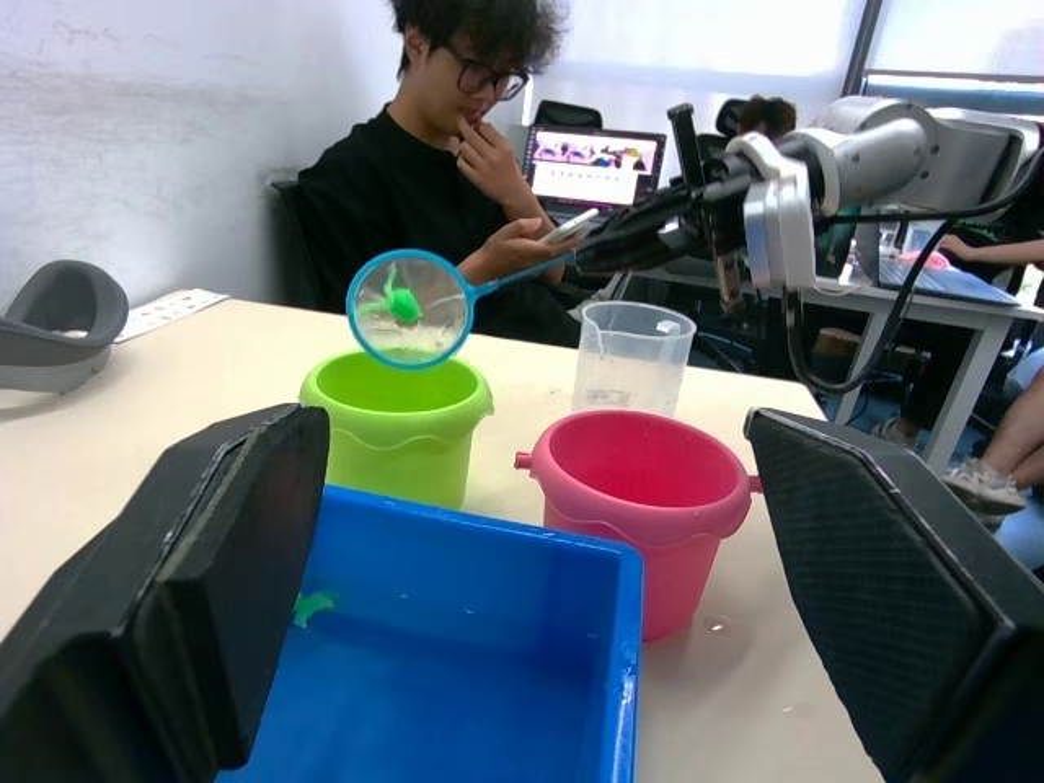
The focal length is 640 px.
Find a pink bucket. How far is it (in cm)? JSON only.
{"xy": [646, 482], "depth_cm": 35.1}
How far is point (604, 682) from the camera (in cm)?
21.1
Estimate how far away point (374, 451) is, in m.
0.333
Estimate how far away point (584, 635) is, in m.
0.271
